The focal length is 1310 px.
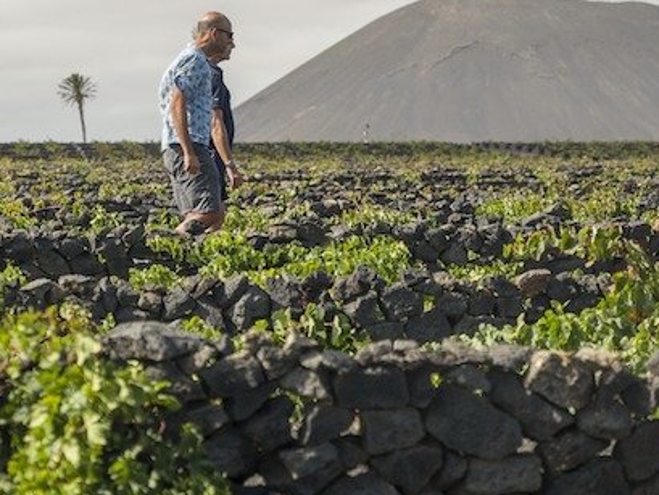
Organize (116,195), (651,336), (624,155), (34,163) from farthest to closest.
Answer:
1. (624,155)
2. (34,163)
3. (116,195)
4. (651,336)

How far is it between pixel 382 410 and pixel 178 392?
1.23 metres

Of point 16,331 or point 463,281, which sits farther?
point 463,281

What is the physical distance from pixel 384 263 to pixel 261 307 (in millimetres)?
2817

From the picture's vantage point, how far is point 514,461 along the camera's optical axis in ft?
25.9

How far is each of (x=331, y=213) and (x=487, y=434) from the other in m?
14.7

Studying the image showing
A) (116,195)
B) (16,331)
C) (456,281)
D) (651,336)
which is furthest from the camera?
(116,195)

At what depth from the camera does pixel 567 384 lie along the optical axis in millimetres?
7862

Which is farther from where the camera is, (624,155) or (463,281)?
(624,155)

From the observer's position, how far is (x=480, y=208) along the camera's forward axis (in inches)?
975

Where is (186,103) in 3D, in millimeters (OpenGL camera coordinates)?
(-1549, 1553, -14371)

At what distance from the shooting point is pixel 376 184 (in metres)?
35.7

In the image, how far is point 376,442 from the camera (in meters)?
7.85

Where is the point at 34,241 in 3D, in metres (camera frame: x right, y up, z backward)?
(-3.75, 0.08, -17.00)

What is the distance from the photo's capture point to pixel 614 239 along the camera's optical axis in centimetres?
1478

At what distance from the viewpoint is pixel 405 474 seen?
25.7ft

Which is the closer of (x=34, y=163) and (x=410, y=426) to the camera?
(x=410, y=426)

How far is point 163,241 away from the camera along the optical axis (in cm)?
1679

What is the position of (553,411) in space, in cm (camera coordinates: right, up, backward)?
(137, -100, -790)

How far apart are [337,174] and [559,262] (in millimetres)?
24964

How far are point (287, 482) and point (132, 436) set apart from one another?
1.01 meters

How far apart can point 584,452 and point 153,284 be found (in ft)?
22.5

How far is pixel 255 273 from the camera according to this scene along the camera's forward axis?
1458cm
